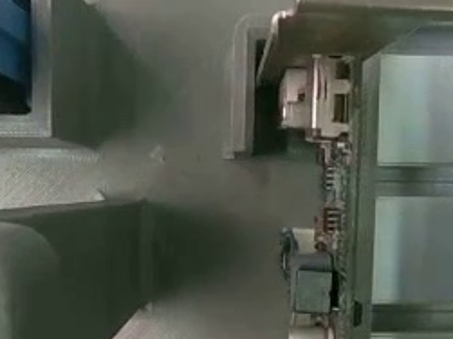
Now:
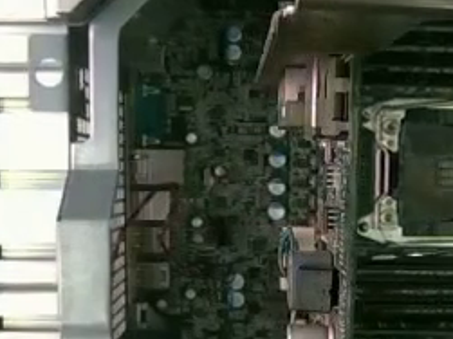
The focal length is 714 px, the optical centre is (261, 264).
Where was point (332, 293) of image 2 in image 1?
on the gripper
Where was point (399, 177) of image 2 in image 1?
out of view
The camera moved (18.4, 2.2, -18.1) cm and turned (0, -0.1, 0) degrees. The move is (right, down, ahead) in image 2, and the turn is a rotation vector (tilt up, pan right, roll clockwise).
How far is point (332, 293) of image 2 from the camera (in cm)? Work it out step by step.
Same point in image 1: it moves with the camera, so can't triangulate
Estimated depth ≈ 14.2 cm
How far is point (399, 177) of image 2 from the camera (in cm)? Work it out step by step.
Same point in image 1: out of view, so can't triangulate
Estimated depth ≈ 36.5 cm
